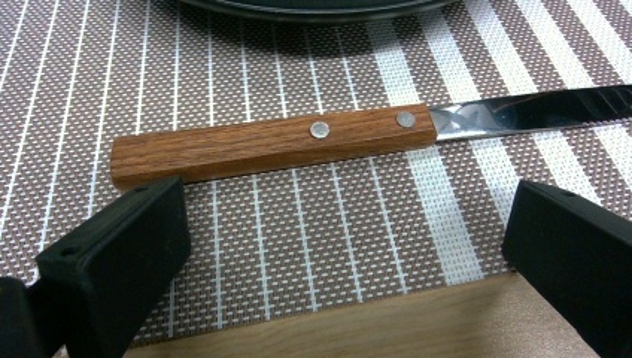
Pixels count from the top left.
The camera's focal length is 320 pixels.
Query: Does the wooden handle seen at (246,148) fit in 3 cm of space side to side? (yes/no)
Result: yes
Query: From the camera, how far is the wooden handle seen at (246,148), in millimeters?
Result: approx. 96 mm
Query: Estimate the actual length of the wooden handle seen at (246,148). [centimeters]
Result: approx. 9.7 cm
